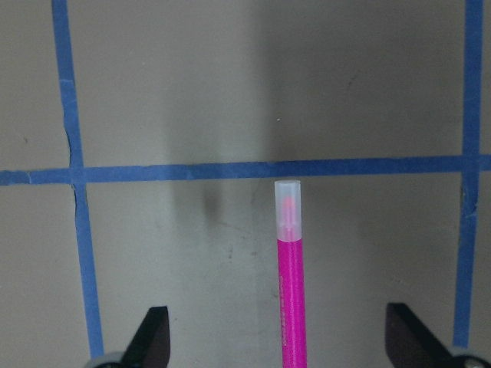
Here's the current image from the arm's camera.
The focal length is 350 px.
1. Moving forward 100 millimeters along where it's aimed, does the hand stay short of the pen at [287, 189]? (Y/N)
N
2. Compared with the jaws, is the pen on the left or the right? Tell me briefly.
Right for the pen.
3. As the gripper's camera sees it, which way, up or down, to aim at the pen? Tell me briefly.
Looks like up.
